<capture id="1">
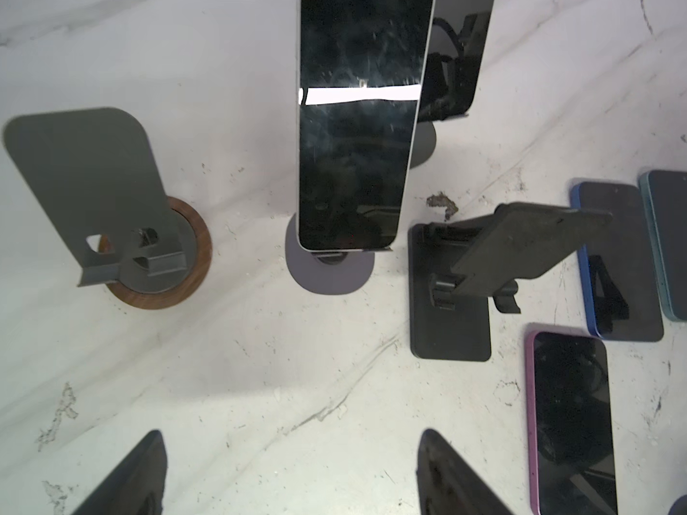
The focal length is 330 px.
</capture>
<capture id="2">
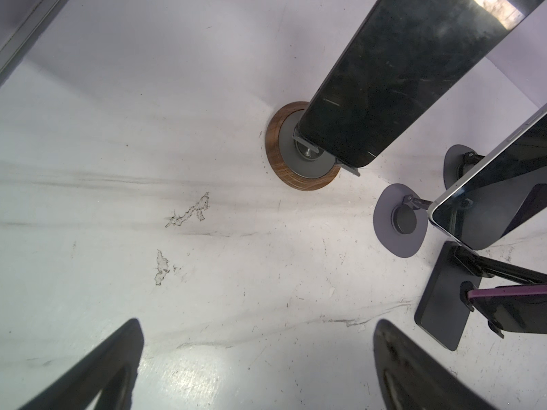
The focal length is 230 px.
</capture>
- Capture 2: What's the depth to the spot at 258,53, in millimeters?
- ~252 mm
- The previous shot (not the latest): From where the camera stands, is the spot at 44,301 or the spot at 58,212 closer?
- The spot at 58,212
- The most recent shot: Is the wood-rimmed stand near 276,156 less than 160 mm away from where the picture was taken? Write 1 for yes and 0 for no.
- 0
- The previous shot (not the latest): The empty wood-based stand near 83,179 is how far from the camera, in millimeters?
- ~157 mm
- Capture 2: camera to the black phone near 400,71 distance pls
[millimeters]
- ~152 mm
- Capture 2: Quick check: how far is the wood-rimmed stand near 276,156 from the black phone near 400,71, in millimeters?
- ~124 mm
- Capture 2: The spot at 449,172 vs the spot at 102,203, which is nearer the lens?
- The spot at 102,203
